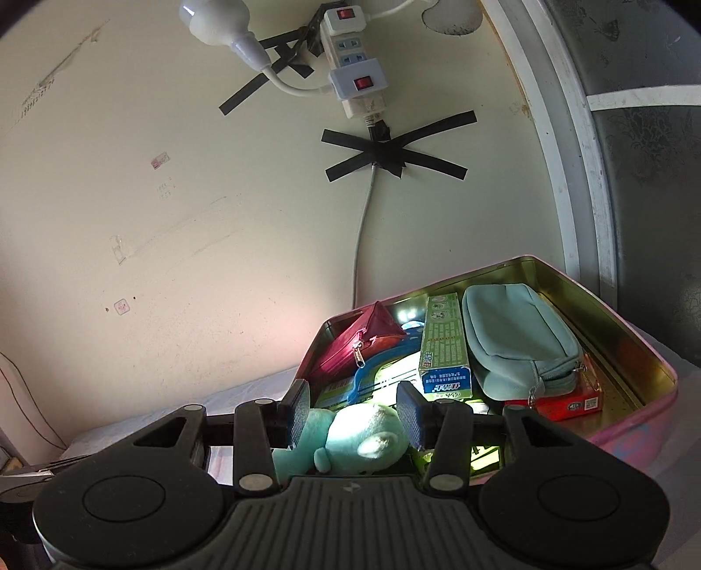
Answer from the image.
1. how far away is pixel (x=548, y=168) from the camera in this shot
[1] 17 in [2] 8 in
1
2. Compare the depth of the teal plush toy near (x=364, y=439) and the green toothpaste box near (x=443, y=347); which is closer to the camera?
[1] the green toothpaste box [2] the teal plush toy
2
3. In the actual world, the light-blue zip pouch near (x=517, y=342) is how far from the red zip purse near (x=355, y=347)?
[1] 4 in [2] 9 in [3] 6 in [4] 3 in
3
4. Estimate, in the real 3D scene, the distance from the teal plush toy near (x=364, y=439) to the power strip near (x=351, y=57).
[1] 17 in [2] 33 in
1
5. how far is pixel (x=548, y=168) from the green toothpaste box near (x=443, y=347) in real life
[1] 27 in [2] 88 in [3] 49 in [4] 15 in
4
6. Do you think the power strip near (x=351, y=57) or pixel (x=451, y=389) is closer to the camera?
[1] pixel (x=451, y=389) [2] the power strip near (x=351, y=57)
1
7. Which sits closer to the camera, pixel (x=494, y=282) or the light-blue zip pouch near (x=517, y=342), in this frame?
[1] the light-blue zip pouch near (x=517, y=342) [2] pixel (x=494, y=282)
1
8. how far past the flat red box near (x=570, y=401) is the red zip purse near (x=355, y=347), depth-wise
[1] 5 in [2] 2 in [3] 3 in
1
